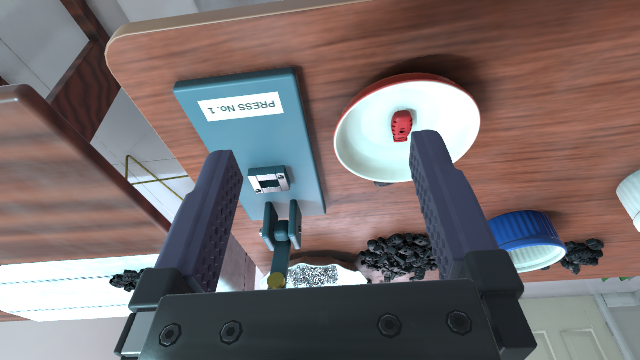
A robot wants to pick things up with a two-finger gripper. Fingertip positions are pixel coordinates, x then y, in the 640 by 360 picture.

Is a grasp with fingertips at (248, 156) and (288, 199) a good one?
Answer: No

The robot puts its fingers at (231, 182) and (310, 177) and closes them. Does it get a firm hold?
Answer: Yes

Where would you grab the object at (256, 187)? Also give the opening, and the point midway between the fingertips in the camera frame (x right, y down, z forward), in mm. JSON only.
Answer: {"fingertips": [[238, 185], [304, 168]], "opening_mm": 70, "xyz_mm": [-47, -3, 307]}

